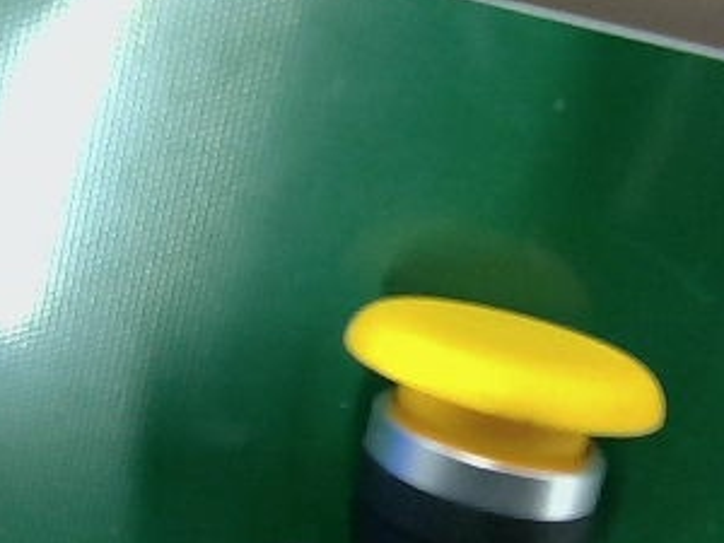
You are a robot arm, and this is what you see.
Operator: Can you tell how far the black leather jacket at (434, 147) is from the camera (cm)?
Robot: I can't see the black leather jacket here.
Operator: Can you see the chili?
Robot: no
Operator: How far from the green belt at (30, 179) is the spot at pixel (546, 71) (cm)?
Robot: It comes to 7.2 centimeters.
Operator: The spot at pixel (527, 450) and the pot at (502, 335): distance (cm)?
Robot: I can't find the pot in this picture.
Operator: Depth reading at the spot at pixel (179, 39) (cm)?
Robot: Its depth is about 14.9 centimeters.
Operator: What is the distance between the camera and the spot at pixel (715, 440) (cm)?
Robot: That's 16.2 centimeters.
